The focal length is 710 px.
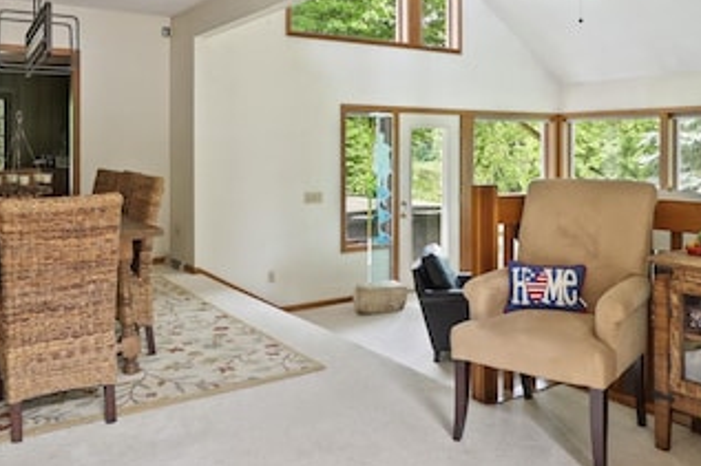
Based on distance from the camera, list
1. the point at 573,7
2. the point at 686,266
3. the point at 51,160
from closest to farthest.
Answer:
the point at 686,266, the point at 573,7, the point at 51,160

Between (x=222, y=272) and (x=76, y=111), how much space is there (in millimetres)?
1911

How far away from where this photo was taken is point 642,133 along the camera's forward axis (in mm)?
7658

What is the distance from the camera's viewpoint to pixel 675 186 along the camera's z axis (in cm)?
733

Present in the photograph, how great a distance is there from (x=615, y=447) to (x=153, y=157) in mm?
5102

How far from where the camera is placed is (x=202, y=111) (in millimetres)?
6311

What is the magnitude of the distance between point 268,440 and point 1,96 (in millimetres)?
7802

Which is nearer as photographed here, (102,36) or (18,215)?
(18,215)

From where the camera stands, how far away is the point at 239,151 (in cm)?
661

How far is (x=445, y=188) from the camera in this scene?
312 inches

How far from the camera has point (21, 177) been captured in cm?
420

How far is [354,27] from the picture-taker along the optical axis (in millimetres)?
7254

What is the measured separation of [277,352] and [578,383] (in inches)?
75.9

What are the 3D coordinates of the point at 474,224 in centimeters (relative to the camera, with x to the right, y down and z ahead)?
(60, -5, 341)

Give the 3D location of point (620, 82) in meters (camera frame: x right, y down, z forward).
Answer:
(3.06, -1.70, 7.77)

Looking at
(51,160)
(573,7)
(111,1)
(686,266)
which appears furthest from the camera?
(51,160)

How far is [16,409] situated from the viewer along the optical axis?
9.52 ft

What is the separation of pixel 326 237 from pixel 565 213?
4.40 m

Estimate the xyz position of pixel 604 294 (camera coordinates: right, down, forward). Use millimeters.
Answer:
(956, 227, 2661)

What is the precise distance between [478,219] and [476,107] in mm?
4823

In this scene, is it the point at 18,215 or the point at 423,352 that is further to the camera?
the point at 423,352

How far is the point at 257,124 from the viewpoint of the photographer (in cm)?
668
